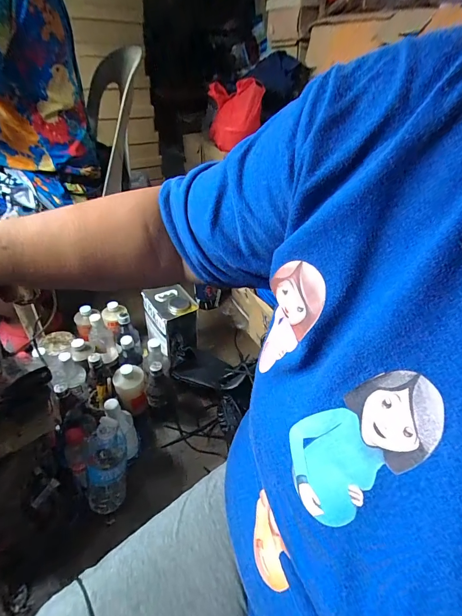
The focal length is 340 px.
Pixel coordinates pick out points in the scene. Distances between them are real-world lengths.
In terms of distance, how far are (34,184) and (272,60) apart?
761 millimetres

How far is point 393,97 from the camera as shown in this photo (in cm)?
16.8

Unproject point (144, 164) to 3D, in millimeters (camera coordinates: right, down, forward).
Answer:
(-464, -770, 1819)

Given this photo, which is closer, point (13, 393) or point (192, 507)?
point (192, 507)

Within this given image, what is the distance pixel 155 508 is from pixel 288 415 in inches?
27.15

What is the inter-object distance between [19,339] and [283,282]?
1.057m

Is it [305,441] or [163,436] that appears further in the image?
[163,436]

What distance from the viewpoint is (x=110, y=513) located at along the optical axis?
71.6 centimetres

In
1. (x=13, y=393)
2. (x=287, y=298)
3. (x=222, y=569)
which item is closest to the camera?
(x=287, y=298)

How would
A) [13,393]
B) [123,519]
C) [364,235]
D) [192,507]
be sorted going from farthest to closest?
[123,519], [13,393], [192,507], [364,235]

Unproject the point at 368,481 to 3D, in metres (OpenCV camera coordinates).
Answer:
(0.068, 0.086, 0.168)

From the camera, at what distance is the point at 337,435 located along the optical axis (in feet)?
0.587

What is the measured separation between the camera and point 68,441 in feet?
2.167

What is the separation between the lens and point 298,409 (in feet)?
0.642

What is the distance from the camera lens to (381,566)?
0.155 meters

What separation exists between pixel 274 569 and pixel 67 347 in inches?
35.84

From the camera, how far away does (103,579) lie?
309mm

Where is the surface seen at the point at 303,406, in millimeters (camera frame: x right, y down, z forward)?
(42, 56, 194)

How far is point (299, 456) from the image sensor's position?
0.188m

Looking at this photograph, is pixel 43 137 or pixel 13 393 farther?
pixel 43 137

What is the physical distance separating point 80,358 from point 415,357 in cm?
86.8

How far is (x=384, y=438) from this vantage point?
0.167 m

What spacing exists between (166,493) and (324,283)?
0.743m
